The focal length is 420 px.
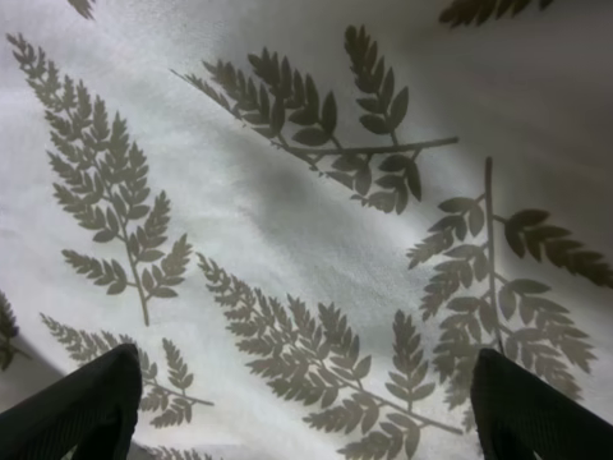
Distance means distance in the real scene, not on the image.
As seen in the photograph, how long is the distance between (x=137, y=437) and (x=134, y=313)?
6.3 cm

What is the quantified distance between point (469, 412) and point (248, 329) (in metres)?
0.081

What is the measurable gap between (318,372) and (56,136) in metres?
0.122

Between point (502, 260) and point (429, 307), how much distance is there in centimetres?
2.6

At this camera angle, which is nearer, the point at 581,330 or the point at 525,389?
the point at 525,389

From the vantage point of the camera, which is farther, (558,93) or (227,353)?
(227,353)

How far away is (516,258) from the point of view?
121mm

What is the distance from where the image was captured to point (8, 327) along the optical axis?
0.174 m

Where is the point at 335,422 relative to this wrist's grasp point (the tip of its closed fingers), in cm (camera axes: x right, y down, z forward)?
(1.1, 3.7, 6.0)

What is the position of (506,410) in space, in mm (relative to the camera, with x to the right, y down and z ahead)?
(39, 35, 80)

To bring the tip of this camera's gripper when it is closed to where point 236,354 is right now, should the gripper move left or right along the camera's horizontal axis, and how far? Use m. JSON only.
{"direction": "left", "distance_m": 0.026}

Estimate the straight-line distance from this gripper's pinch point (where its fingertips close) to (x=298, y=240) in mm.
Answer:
50

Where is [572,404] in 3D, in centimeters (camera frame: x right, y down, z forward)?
(4.4, 2.9, 6.8)

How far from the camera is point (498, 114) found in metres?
0.109

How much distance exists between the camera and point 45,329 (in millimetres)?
171

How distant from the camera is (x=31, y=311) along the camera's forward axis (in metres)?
0.169

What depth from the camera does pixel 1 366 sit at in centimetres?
18.3

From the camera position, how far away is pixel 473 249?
123 mm

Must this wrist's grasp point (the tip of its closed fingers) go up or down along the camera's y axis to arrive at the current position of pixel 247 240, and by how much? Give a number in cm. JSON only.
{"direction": "up", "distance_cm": 3.1}

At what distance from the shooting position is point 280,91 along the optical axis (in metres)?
0.120

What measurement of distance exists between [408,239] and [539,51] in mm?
60

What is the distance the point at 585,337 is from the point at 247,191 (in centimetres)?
11.3

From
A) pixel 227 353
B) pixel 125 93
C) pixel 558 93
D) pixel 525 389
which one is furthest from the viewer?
pixel 227 353

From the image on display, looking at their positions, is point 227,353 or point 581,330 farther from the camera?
point 227,353

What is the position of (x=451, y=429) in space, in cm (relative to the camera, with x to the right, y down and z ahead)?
(5.1, 7.0, 14.4)

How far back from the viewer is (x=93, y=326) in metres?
0.165

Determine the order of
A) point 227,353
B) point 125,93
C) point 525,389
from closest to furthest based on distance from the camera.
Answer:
point 525,389
point 125,93
point 227,353
